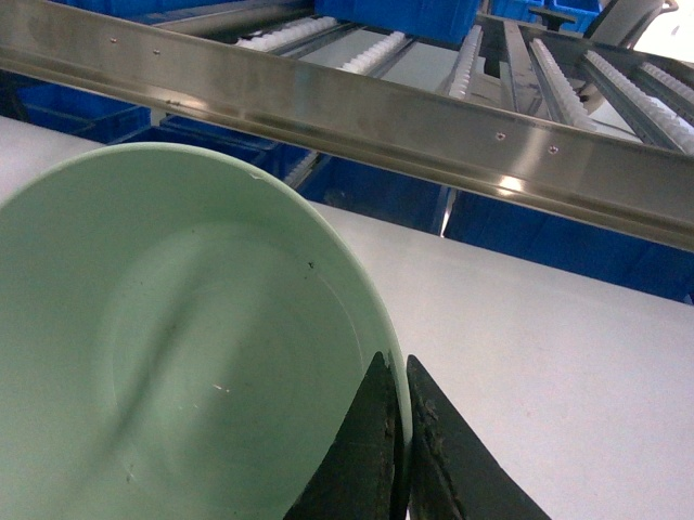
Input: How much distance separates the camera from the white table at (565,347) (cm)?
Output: About 48.5 centimetres from the camera.
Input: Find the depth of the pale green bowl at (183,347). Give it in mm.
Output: It's about 139 millimetres away.
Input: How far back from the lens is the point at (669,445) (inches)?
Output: That's 16.2 inches.
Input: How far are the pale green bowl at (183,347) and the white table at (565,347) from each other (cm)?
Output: 45.6 centimetres or so.
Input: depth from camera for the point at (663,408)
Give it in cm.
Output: Roughly 44.2 centimetres.
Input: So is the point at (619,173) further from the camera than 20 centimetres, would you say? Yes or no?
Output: Yes
